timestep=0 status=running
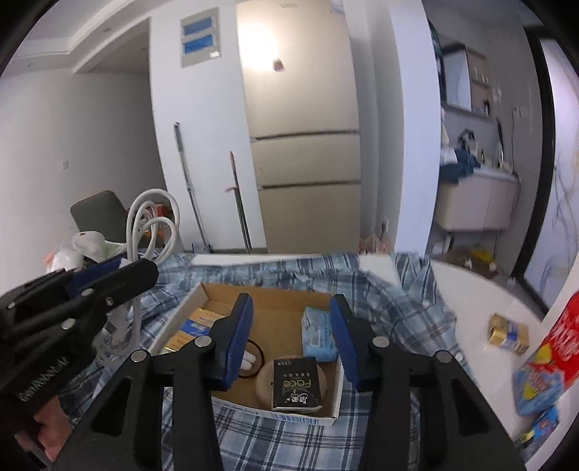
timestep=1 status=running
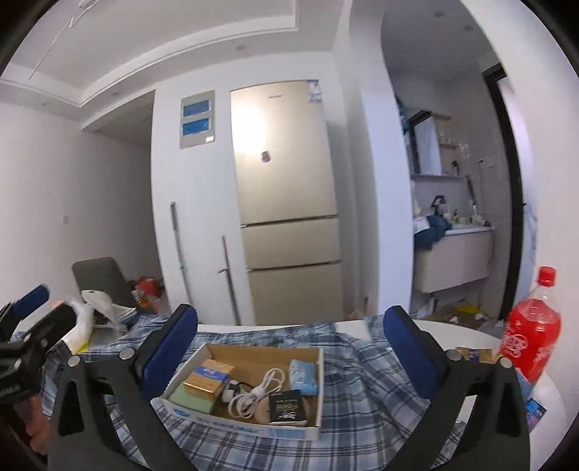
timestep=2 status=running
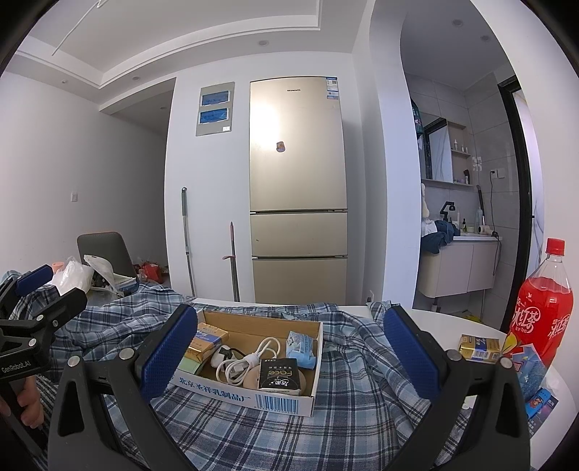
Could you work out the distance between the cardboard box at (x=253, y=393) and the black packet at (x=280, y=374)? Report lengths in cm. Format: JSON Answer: {"result_cm": 4.4}
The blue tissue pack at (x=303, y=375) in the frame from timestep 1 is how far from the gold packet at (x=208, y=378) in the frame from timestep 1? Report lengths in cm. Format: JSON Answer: {"result_cm": 15.1}
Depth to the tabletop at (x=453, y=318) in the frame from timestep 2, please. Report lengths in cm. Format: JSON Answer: {"result_cm": 38.8}
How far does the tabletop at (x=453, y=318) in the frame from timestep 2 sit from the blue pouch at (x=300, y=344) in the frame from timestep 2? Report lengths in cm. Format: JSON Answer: {"result_cm": 37.2}
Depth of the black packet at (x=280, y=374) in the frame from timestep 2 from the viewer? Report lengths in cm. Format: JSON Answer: {"result_cm": 23.7}
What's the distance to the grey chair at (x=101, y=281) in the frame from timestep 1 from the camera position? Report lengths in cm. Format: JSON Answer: {"result_cm": 80.8}
